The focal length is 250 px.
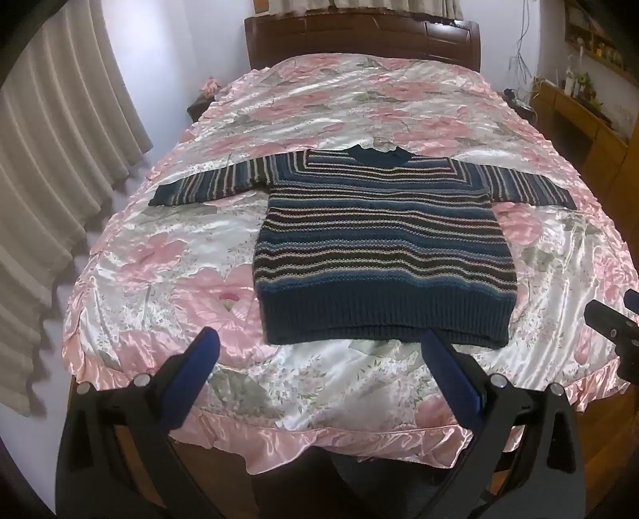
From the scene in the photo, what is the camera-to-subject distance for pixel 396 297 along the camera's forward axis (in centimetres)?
35.0

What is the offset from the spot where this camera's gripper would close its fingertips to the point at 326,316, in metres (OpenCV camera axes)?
(0.008, 0.044, 0.212)

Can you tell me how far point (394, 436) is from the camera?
0.831 feet

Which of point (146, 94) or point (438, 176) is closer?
point (438, 176)

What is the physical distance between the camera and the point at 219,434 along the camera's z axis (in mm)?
270

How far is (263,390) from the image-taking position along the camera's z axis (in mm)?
293

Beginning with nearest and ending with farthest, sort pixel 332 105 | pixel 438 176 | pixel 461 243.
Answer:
1. pixel 461 243
2. pixel 438 176
3. pixel 332 105

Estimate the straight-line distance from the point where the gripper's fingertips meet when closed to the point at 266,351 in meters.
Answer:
0.222

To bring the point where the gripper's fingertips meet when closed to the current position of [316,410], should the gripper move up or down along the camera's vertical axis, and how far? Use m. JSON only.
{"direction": "down", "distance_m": 0.159}

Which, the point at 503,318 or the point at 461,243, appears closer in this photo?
the point at 503,318

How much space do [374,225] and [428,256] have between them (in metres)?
0.115

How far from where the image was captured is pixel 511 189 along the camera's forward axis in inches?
18.60

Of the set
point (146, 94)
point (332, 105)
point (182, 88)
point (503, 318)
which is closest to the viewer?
point (503, 318)

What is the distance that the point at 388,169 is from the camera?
57.7 centimetres

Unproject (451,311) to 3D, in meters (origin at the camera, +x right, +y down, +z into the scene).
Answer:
(0.198, 0.075, 0.328)

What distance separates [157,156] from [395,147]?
1.502m

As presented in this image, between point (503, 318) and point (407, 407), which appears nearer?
point (407, 407)

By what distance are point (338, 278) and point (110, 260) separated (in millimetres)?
517

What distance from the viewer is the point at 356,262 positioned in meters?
0.392

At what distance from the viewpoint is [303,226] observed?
1.483 feet

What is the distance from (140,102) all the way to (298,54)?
3.625 feet

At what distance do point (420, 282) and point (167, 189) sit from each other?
0.680 metres

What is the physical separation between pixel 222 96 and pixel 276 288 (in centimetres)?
137.7

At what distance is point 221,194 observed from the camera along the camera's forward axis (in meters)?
0.545

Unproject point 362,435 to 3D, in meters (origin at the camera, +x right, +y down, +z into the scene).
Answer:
(0.054, 0.228, 0.258)

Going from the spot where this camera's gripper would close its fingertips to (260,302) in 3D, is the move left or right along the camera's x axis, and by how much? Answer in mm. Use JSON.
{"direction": "left", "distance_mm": 93}

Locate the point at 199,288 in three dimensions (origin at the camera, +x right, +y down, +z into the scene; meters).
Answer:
(-0.206, 0.046, 0.378)
